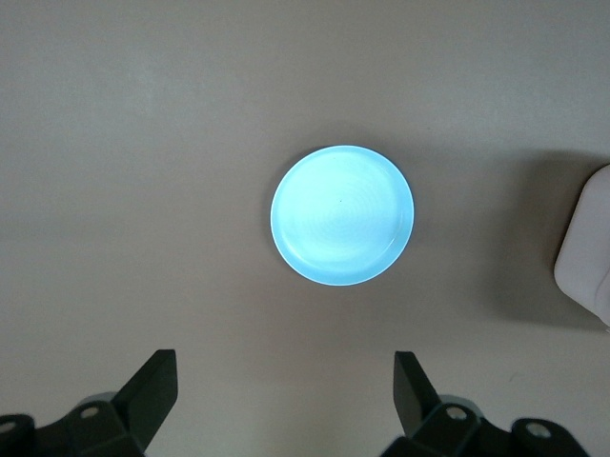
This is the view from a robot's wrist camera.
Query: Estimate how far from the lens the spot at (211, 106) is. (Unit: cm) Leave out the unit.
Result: 44.2
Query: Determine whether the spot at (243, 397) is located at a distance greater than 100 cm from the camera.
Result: no
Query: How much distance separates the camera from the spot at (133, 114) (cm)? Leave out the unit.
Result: 43.9
